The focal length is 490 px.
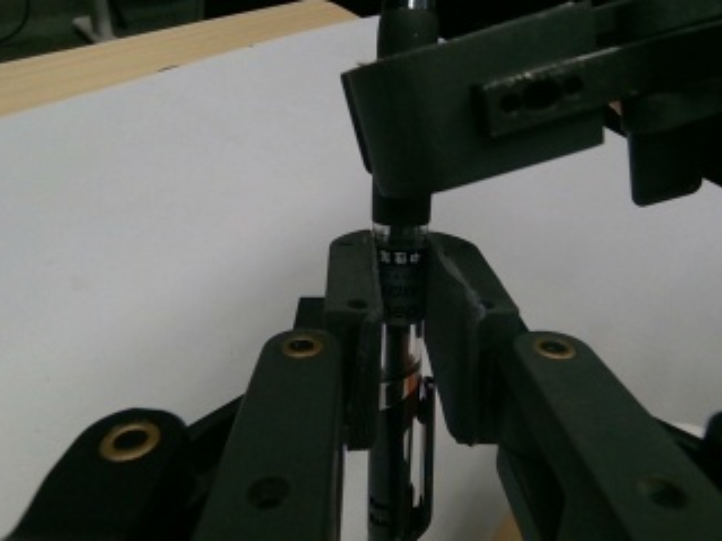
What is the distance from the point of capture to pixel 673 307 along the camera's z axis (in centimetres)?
29.8

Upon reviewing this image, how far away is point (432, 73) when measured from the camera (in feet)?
0.250

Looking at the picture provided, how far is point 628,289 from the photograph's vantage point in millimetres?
301

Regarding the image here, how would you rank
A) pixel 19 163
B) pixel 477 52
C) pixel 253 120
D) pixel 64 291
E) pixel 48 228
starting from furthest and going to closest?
1. pixel 253 120
2. pixel 19 163
3. pixel 48 228
4. pixel 64 291
5. pixel 477 52

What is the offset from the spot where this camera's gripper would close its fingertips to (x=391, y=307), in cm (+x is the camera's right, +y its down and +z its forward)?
(-0.5, 0.5, -1.7)

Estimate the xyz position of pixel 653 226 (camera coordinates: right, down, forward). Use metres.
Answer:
(0.212, -0.032, 0.352)

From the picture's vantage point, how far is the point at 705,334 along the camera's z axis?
11.31 inches

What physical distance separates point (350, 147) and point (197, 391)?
20.1cm

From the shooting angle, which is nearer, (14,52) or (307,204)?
(307,204)

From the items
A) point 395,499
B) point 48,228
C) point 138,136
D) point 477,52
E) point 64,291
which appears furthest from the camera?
point 138,136

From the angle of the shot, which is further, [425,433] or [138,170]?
[138,170]

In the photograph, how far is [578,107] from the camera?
0.259 feet

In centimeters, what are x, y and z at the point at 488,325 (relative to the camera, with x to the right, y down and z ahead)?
(1.9, 0.8, 7.4)

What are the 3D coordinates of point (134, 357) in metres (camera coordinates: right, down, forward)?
(-0.097, 0.037, 0.210)

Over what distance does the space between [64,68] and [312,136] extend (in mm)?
202

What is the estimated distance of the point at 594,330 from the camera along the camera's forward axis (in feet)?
0.893

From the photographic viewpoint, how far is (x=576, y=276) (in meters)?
0.299

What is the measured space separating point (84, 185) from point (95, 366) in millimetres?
116

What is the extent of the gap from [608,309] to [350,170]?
0.180m

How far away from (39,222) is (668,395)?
33.5cm

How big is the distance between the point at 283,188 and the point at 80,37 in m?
1.564

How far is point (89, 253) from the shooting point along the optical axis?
241 mm

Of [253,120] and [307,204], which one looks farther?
[253,120]

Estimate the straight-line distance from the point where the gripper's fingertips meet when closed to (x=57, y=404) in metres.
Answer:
0.160

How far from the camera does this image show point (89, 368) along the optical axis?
202mm

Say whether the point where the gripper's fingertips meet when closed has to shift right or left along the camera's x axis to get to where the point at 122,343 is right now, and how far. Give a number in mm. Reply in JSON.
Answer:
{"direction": "left", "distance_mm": 114}

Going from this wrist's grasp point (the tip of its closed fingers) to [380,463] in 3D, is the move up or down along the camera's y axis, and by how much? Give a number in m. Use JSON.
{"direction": "down", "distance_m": 0.039}
